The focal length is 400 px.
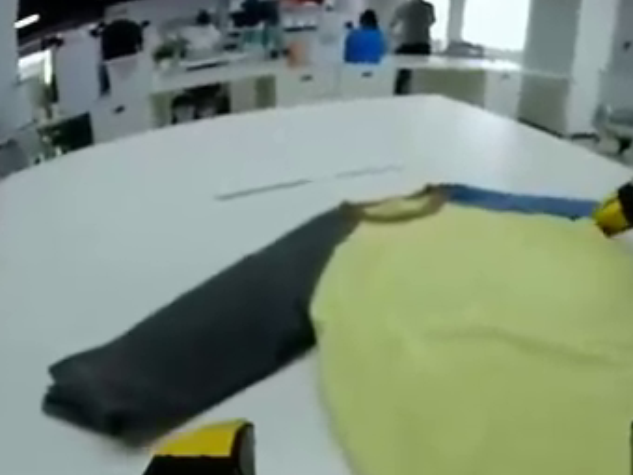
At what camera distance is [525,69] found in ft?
9.793

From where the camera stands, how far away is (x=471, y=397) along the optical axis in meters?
0.219

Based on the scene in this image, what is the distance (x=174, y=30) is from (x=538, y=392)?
652.8 centimetres

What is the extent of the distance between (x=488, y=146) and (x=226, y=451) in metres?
0.740

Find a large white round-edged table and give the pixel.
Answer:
(53, 231)

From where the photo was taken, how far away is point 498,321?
27.5cm

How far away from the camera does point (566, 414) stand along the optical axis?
0.191 metres

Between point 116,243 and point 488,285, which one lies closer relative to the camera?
point 488,285

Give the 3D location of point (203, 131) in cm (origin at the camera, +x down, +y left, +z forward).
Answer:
(-25.2, 28.6, 91.8)

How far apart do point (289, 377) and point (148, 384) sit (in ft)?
0.348

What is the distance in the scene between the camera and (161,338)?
0.300 meters

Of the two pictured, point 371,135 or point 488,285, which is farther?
point 371,135

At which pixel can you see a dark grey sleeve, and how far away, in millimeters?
(192, 343), 291 millimeters

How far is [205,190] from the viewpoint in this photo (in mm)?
574

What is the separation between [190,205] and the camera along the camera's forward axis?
0.530 metres

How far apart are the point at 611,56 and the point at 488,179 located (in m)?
4.577

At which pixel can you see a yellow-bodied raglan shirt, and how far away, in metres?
[518, 360], 0.239 metres

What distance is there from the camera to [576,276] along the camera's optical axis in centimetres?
31.1

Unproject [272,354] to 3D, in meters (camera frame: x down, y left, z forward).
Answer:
(0.082, 0.034, 0.275)

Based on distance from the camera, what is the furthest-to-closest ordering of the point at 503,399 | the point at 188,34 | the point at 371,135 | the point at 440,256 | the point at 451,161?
1. the point at 188,34
2. the point at 371,135
3. the point at 451,161
4. the point at 440,256
5. the point at 503,399
